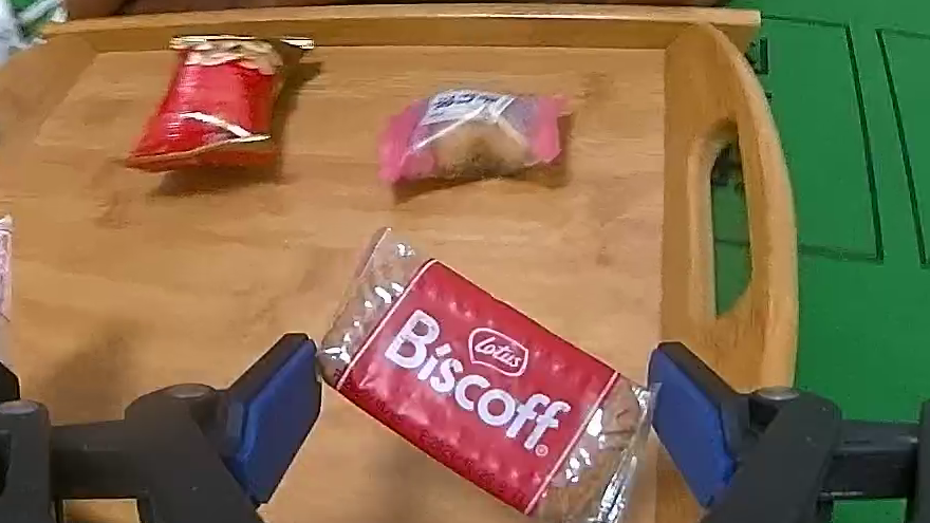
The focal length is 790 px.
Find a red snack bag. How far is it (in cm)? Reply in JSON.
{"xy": [210, 111], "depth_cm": 28.7}
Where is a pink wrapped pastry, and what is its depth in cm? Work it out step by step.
Pixel: (476, 134)
Edge pixels: (381, 144), (564, 124)
Span in the image = sqrt((564 - 381)**2 + (144 - 124)**2) = 184 px
Actual span ~ 6.7 cm
Depth = focal length * actual span / span in the image = 790 * 6.7 / 184 = 28.8 cm
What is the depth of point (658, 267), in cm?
24.8
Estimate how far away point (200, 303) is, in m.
0.26
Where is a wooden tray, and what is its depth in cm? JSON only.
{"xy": [177, 251], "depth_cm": 27.4}
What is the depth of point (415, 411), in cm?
13.4
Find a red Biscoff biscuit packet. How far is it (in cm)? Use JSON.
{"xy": [483, 388], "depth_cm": 13.5}
